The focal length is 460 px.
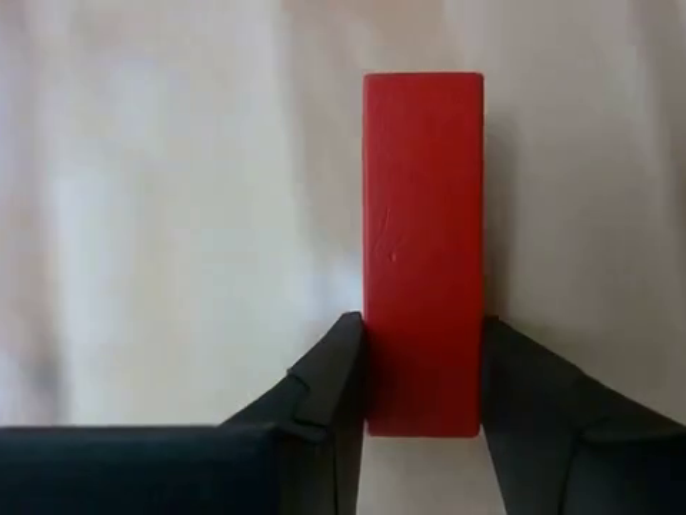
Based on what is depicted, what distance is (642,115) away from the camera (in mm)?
102

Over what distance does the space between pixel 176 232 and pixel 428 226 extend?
7.9 cm

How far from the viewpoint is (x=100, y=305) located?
145mm

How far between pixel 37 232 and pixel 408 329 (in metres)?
0.128

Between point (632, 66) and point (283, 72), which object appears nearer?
point (632, 66)

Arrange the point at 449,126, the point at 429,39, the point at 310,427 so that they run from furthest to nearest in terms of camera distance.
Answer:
the point at 429,39 > the point at 449,126 > the point at 310,427

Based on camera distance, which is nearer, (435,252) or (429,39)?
(435,252)

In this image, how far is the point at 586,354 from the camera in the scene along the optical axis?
103 millimetres

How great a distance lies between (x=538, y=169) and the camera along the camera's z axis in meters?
0.109

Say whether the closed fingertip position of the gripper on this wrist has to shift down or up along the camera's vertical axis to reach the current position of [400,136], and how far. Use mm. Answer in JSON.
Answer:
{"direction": "up", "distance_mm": 45}

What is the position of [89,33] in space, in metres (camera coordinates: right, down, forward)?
(-0.080, -0.071, 0.153)

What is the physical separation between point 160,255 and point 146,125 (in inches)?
1.57

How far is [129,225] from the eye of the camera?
14.4cm

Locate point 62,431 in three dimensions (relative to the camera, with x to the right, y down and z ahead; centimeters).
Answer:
(-2.2, 1.4, 3.7)

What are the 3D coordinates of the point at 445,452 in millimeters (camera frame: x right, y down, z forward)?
(25, 48, 111)

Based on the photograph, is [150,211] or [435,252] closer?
[435,252]

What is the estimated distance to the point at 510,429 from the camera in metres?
0.082

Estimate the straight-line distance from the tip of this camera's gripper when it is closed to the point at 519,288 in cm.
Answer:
2.7

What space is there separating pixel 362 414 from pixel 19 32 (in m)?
0.169

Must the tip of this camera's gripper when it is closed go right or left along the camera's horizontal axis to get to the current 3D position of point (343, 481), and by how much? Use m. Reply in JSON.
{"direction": "left", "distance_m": 0.018}

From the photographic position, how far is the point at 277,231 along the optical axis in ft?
0.422

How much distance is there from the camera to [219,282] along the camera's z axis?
13.3cm

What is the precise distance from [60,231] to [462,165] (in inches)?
5.03

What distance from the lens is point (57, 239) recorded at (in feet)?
0.498

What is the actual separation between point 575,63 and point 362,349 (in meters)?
0.085

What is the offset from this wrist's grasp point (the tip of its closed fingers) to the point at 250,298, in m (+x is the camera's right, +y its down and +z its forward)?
(-0.043, -0.009, 0.022)

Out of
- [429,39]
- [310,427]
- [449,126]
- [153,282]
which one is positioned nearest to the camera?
[310,427]
